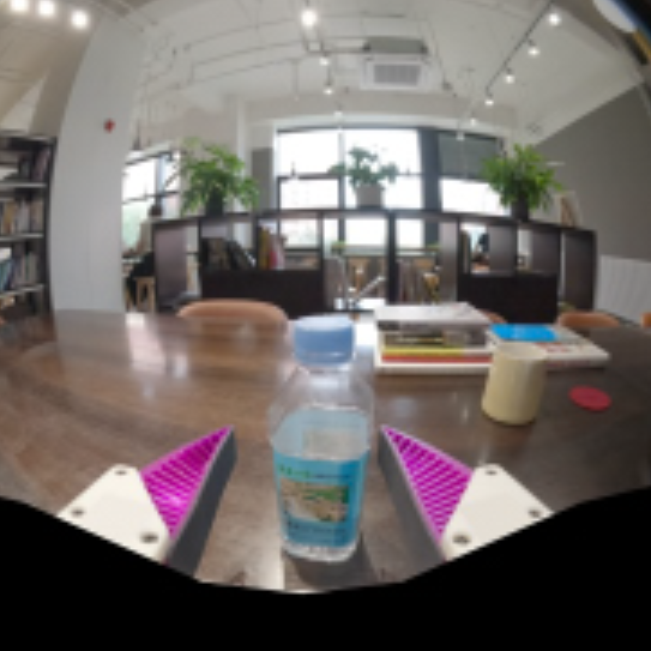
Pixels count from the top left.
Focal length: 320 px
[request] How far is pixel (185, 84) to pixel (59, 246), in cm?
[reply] 404.6 cm.
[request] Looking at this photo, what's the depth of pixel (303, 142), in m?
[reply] 5.633 m.
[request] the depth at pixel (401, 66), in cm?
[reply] 251.0 cm.
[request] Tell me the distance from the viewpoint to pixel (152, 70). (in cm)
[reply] 311.4 cm.
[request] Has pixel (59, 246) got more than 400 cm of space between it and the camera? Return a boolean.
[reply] False
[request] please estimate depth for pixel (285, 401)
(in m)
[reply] 0.157 m.
